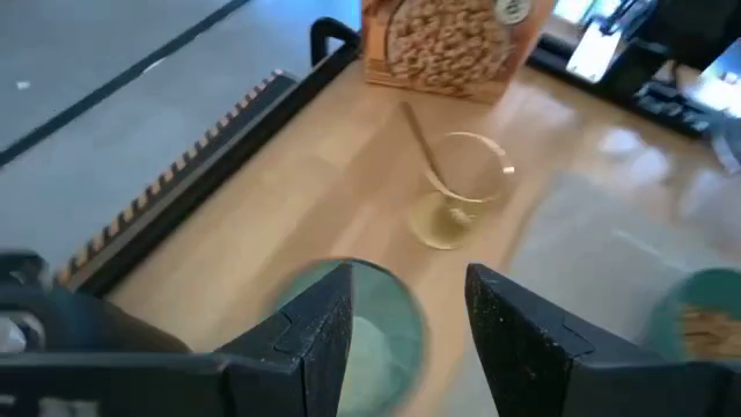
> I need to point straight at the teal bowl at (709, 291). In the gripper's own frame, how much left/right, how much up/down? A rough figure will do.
It's 0.33 metres right and 0.15 metres down.
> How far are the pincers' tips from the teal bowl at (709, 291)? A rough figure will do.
About 0.43 metres from the teal bowl at (709, 291).
